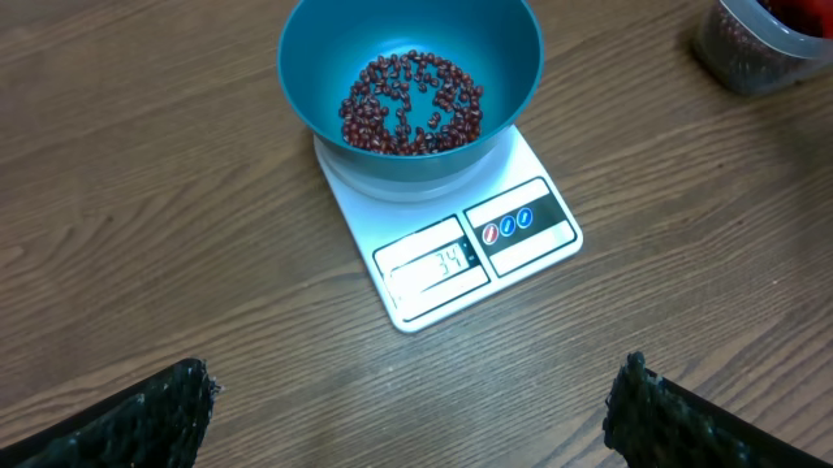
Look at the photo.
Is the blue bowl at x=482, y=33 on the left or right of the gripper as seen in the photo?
Going by the photo, right.

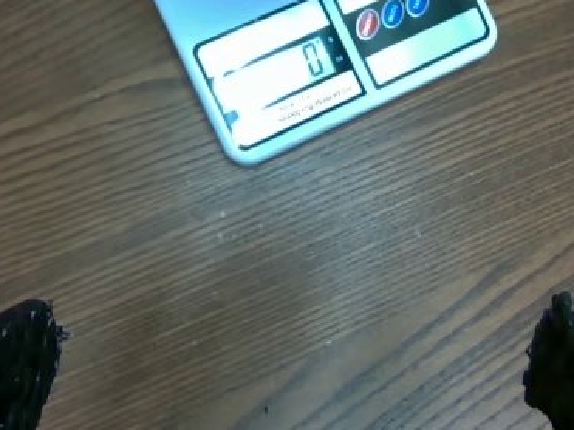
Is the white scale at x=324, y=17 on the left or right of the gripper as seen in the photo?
Going by the photo, right.

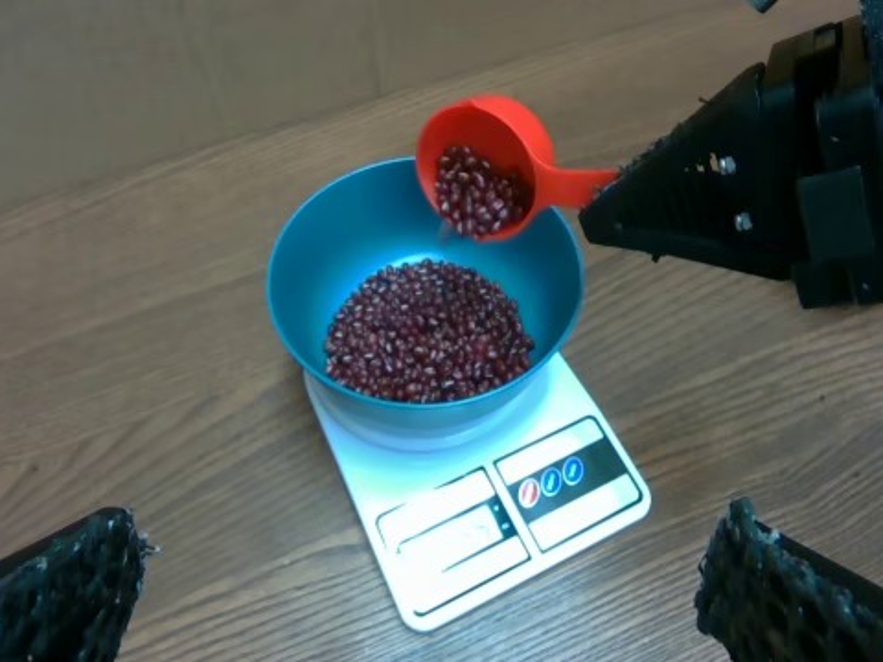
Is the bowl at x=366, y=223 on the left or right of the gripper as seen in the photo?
Going by the photo, left.

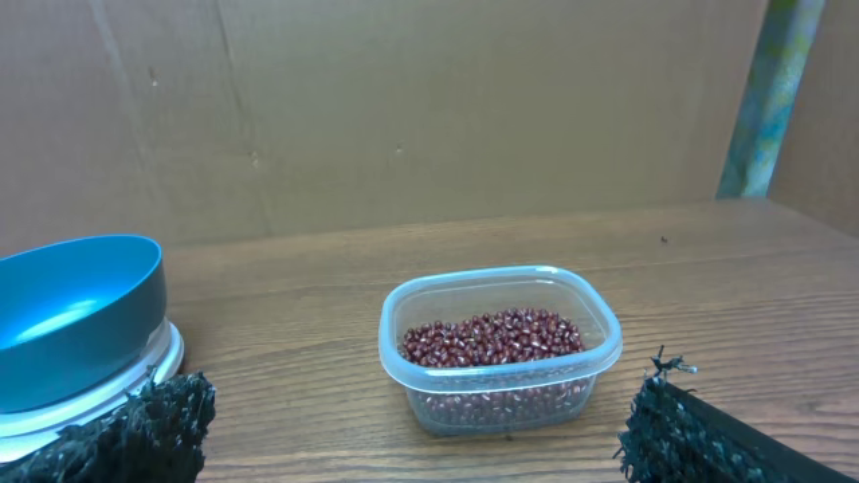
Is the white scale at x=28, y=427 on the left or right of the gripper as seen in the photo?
Going by the photo, left.

